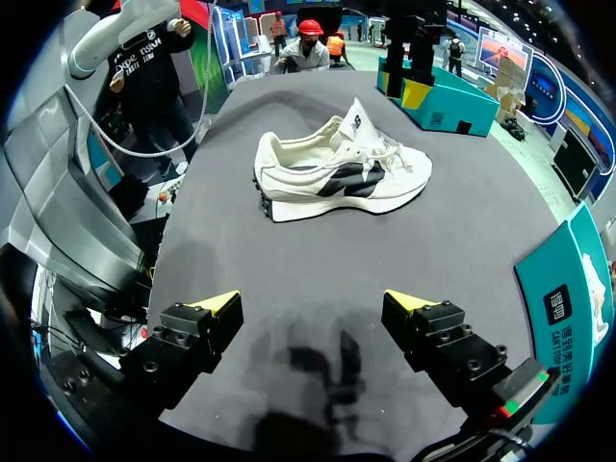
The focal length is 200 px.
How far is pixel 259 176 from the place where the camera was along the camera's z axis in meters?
0.259

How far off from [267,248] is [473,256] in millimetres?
318

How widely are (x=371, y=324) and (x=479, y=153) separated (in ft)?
1.758

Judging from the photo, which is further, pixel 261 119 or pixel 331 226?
pixel 261 119

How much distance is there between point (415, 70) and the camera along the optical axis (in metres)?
0.151

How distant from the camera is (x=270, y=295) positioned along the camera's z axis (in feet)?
0.784

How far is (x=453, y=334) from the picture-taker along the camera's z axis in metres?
0.055

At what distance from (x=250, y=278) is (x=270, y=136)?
0.188 meters

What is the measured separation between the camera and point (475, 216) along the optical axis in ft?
0.943

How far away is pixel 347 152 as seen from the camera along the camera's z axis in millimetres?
239

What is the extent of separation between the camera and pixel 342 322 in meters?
0.215

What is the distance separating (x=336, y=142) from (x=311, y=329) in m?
0.240

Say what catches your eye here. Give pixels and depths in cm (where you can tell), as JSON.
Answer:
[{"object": "shoe", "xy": [342, 174], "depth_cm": 25.3}, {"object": "tongue", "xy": [354, 123]}]

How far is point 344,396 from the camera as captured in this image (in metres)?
0.162

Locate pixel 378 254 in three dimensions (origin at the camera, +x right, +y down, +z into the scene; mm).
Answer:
(89, 44, 263)

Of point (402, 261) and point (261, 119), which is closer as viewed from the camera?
point (402, 261)

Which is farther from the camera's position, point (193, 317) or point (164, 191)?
point (164, 191)

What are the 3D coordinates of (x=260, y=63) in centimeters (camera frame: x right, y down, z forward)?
(-118.1, -358.8, 347.8)
